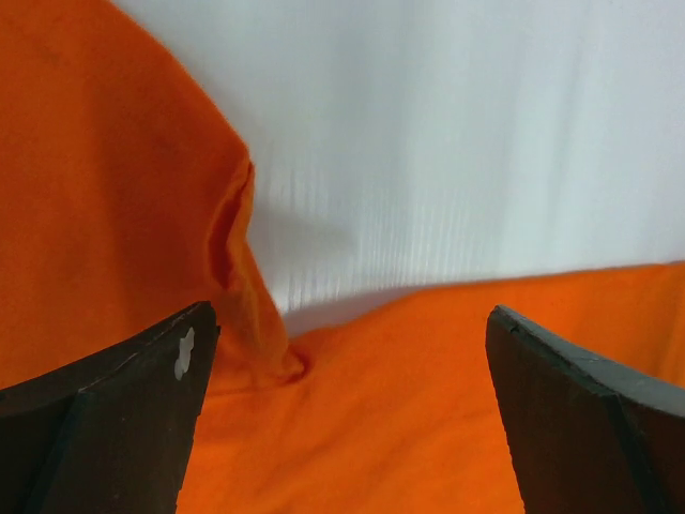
the spot at pixel (302, 284) z-depth (centimetres): 17.7
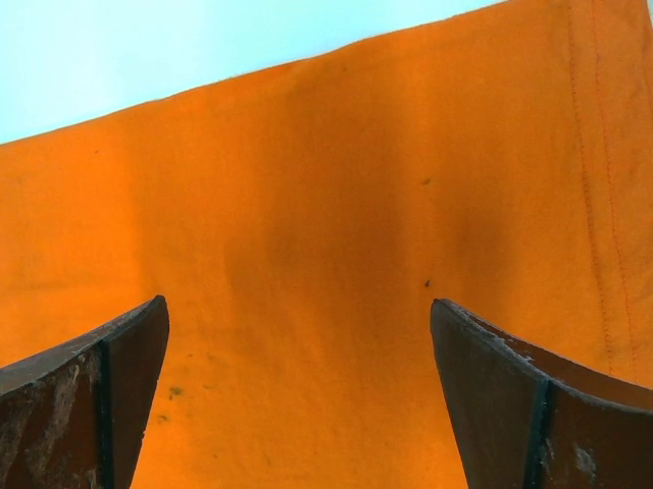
the spot at pixel (35, 158) z-depth (centimetres): 21.0
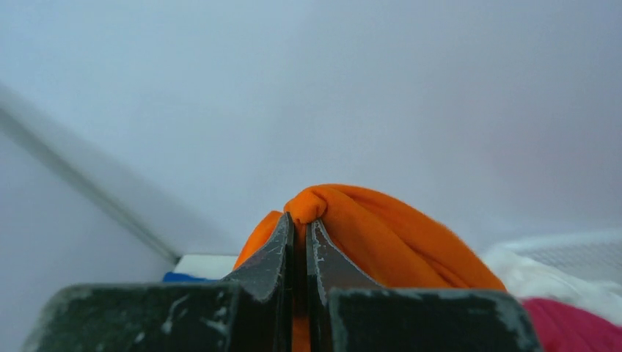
the spot at pixel (531, 243) z-depth (centimetres): 49.5
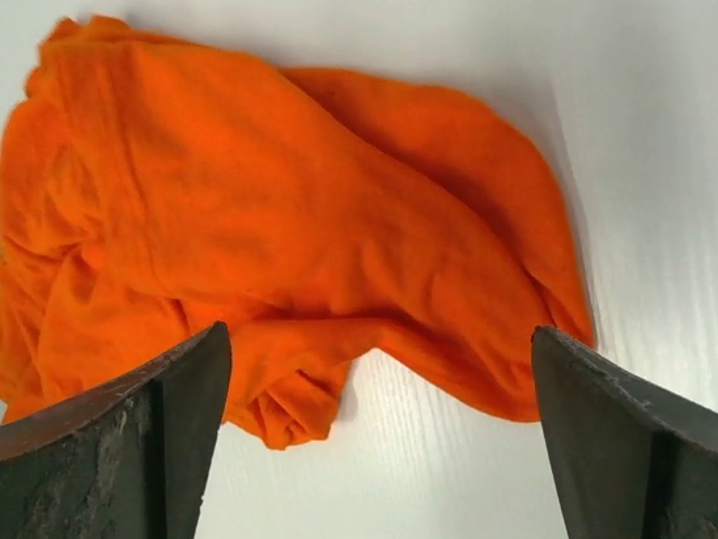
the spot at pixel (251, 153) z-depth (centimetres): 26.0
